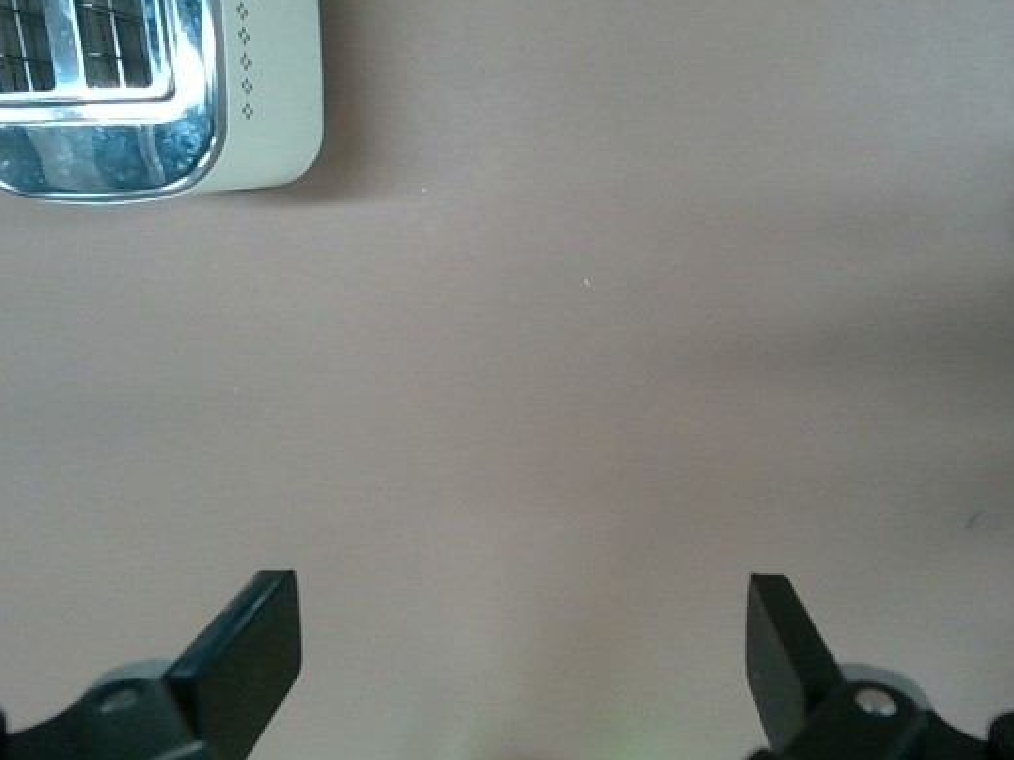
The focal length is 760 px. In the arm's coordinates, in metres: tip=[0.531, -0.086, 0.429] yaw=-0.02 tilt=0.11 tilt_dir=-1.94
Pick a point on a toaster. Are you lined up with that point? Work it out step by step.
Toaster: pixel (128, 0)
Spot straight below the gripper: (577, 306)
Gap right in the image ~ -0.234 m
Gap up in the image ~ 0.194 m
Image right, in the arm's axes = (cos(yaw), sin(yaw)) = (cos(-0.02), sin(-0.02)) = (1.000, -0.020)
Image up, in the arm's axes = (-sin(yaw), cos(yaw)) = (0.020, 1.000)
Move = gap right * image right + gap up * image up = -0.234 * (1.000, -0.020) + 0.194 * (0.020, 1.000) = (-0.230, 0.199) m
Goal = tip + move = (0.531, -0.086) + (-0.230, 0.199) = (0.301, 0.113) m
Length of the move = sqrt((-0.230)**2 + 0.199**2) = 0.304 m
Lined up (within 0.02 m)? 0.304 >= 0.02, so no
